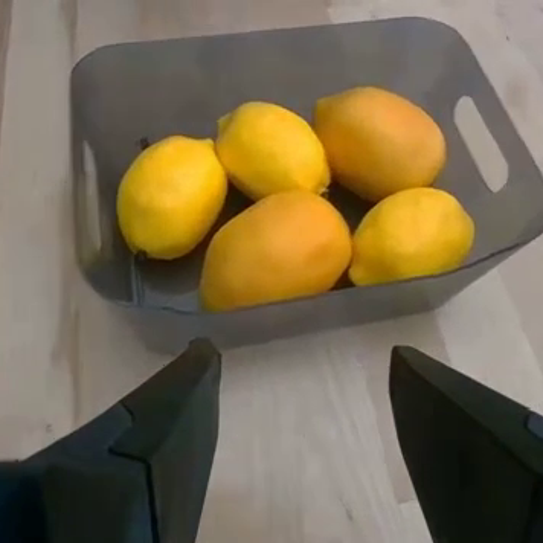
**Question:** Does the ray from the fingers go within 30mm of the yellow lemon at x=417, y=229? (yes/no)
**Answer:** No.

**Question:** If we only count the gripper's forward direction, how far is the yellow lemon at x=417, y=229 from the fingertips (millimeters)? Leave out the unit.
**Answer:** 126

